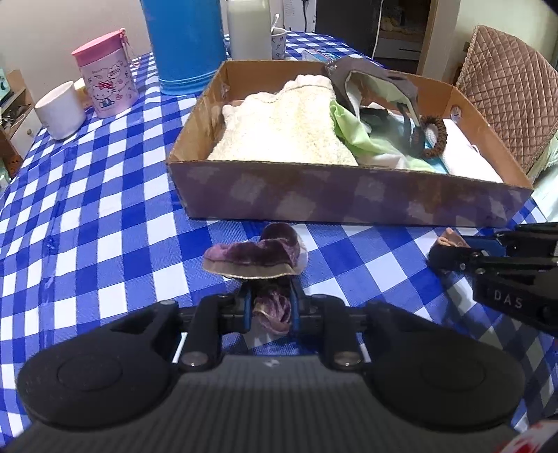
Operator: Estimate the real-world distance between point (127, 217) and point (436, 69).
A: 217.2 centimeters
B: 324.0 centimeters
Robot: A: 217.2 centimeters
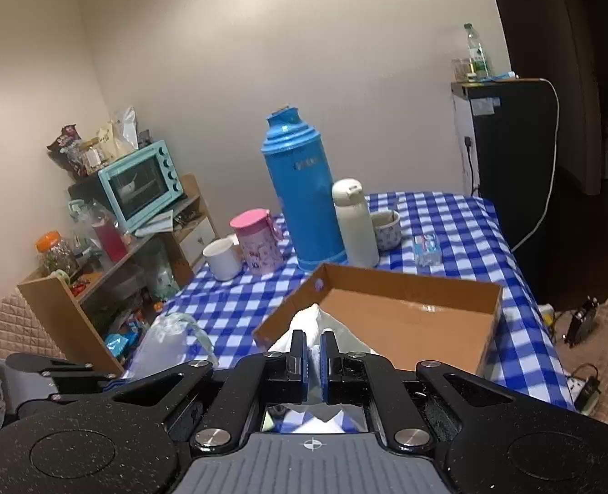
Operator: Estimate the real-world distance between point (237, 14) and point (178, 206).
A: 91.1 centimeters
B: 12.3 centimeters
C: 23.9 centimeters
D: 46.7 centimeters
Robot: A: 91.1 centimeters
